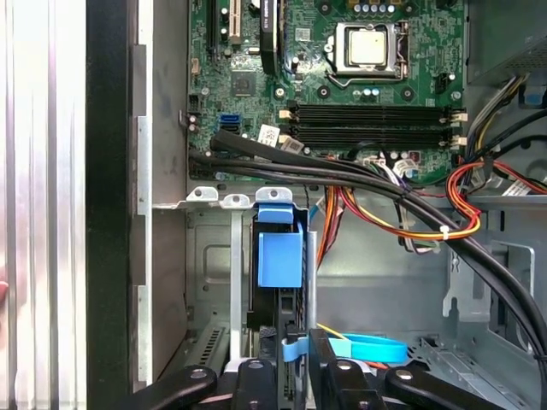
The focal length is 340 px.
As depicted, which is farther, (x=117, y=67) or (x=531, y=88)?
(x=531, y=88)

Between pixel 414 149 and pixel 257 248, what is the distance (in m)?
0.203

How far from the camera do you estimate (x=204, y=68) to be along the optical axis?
11.81 inches

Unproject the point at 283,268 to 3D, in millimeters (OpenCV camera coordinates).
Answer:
(5, 28, 161)

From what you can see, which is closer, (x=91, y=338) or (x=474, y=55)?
(x=91, y=338)

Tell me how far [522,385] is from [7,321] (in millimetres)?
437

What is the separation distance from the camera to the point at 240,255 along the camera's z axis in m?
0.166

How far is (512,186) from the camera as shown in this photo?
10.32 inches

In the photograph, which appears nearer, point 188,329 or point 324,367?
point 324,367

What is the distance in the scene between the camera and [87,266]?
145mm

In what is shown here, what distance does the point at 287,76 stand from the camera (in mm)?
300

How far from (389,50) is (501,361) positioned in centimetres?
26.8

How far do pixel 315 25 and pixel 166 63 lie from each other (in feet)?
0.467

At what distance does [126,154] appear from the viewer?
144 millimetres

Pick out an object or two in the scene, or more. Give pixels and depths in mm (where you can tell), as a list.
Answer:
- blue flat cable (368, 348)
- disk (280, 255): 161 mm
- motherboard (342, 111): 295 mm

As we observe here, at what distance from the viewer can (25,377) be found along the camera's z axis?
0.325 m

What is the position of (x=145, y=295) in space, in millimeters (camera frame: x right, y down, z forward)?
(-58, 40, 154)

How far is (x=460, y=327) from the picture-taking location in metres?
0.306
